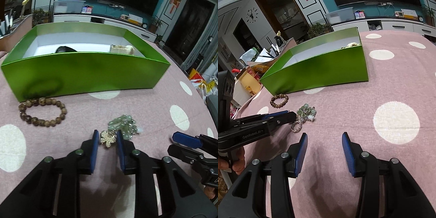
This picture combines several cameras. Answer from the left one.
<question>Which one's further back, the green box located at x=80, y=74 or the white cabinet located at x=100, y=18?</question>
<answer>white cabinet</answer>
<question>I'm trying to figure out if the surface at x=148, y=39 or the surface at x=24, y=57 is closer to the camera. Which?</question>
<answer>surface at x=24, y=57</answer>
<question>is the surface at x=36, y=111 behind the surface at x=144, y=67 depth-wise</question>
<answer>No</answer>
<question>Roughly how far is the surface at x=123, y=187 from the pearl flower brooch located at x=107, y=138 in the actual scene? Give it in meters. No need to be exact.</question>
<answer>0.07</answer>
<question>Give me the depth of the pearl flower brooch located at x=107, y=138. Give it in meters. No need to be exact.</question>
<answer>0.12</answer>
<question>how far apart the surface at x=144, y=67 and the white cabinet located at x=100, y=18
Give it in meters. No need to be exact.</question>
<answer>1.82</answer>
